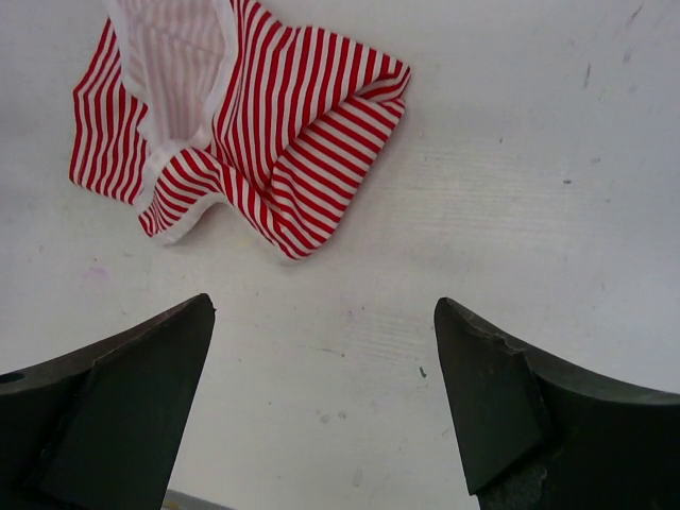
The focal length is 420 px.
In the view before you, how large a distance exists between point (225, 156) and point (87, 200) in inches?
6.16

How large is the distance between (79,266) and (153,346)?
350 mm

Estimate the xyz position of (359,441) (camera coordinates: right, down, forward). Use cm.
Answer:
(1.5, 14.1, 32.6)

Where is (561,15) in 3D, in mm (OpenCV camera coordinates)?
(146, -162, 271)

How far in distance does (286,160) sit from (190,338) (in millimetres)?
201

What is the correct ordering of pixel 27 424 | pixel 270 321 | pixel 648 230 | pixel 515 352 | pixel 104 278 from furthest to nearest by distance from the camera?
pixel 104 278 > pixel 270 321 > pixel 648 230 > pixel 515 352 > pixel 27 424

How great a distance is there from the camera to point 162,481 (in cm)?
10.9

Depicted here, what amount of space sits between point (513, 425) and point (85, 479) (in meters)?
0.08

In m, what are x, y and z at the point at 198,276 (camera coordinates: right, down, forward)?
(-0.122, 0.013, 0.356)

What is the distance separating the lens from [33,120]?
39.5cm

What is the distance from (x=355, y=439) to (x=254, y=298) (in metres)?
0.14

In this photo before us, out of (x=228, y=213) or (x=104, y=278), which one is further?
(x=104, y=278)

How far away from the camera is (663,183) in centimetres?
26.1

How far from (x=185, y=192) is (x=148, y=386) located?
0.23 metres

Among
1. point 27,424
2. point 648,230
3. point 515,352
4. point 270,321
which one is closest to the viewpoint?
point 27,424

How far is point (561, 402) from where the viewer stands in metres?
0.07

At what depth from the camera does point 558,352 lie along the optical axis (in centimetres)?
28.3

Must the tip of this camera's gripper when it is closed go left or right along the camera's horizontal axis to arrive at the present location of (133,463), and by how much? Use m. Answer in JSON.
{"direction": "left", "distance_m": 0.041}

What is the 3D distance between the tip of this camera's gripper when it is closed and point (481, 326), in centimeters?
5.8

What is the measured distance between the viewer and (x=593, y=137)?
0.27 meters

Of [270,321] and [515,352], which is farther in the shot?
[270,321]

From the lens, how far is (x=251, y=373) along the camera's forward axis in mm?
348

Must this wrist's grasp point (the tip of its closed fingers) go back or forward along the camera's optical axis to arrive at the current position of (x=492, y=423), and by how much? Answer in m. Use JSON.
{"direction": "back", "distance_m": 0.054}

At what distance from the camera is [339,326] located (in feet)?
1.07

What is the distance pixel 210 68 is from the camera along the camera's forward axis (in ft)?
1.11

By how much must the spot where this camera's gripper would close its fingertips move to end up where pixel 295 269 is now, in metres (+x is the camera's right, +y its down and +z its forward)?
(-0.029, -0.010, 0.183)

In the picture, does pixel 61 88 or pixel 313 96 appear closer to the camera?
pixel 313 96
